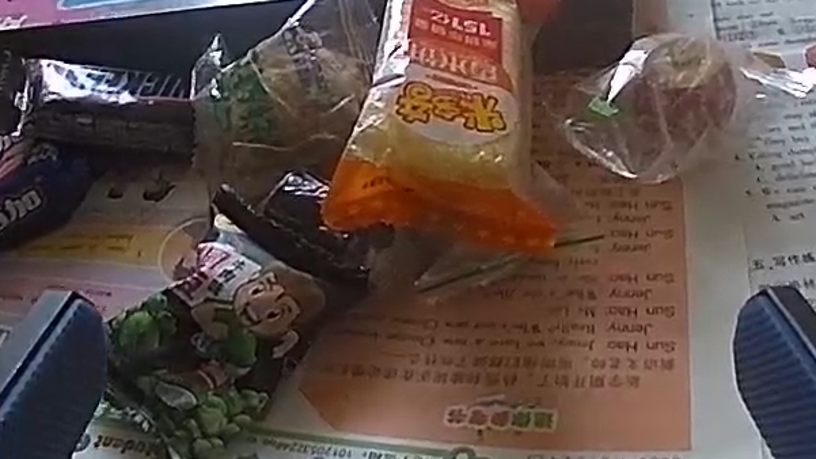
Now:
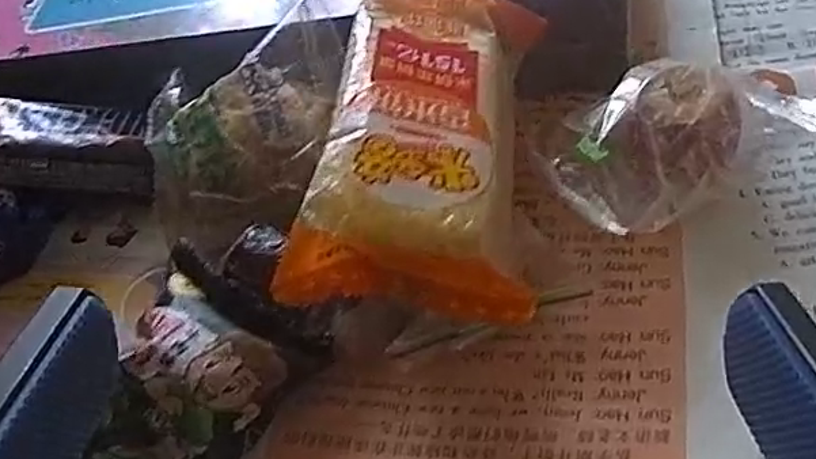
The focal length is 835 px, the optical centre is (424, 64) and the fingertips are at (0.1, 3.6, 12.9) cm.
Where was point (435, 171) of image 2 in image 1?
[468, 114]
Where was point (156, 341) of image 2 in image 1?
[206, 269]
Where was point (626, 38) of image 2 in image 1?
[631, 17]
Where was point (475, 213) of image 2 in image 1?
[504, 151]
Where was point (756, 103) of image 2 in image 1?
[750, 75]
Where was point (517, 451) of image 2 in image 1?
[536, 377]
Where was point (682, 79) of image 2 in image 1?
[683, 49]
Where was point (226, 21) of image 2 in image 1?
[256, 0]
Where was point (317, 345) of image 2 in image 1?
[353, 278]
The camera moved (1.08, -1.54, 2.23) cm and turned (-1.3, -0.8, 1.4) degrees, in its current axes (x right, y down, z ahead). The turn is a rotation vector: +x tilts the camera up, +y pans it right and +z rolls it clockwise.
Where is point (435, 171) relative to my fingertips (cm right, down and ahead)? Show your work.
In image 1: (468, 114)
Lens distortion: small
Corrected for the turn = (468, 114) rotated by (1.3, 0.8, -1.4) degrees = (481, 94)
Parallax in y = 94 - 171 = -77 px
Pixels from centre = 94 - 64 = 30 px
Depth = (focal length · move down - pixels from centre · move ahead) / parallax = (835 · (-1.54) - 30 · 2.23) / (-77) = (-1285.9 - 66.9) / (-77) = -1352.8 / (-77) = 17.6 cm
Right of the camera = (x - centre x) · depth / focal length = (435 - 424) · 17.6 / 835 = 0.2 cm
Down from the camera = (y - centre y) · depth / focal length = (171 - 64) · 17.6 / 835 = 2.3 cm
Offset = (right, down, depth) - fingertips = (0.2, 2.3, 17.6) - (0.1, 3.6, 12.9) = (0.1, -1.3, 4.7) cm
Between the fingers? no
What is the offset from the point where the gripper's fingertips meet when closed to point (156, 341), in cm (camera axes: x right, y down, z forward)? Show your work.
In image 1: (206, 269)
Lens distortion: too large to triangulate
Depth ≈ 17.3 cm
Right of the camera ≈ -6.0 cm
Down from the camera ≈ 6.2 cm
Offset = (right, down, depth) - fingertips = (-6.0, 6.2, 17.3) - (0.1, 3.6, 12.9) = (-6.1, 2.6, 4.4) cm
Between the fingers? no
